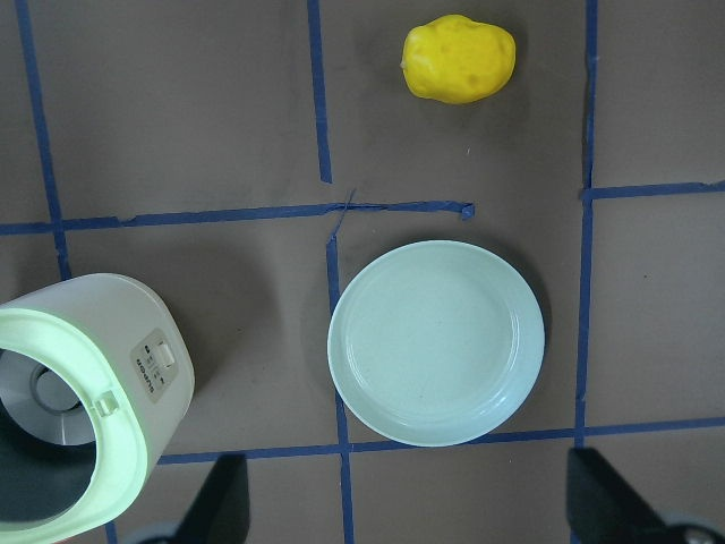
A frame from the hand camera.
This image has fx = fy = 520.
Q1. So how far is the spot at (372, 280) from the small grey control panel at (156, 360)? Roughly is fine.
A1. approximately 191 mm

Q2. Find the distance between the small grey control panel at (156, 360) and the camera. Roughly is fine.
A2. approximately 404 mm

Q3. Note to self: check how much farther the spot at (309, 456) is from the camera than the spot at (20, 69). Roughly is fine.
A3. approximately 83 mm

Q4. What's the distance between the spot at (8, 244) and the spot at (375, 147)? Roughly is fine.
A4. approximately 345 mm

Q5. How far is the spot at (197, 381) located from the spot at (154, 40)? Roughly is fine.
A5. approximately 310 mm

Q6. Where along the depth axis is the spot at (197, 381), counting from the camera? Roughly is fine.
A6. approximately 507 mm

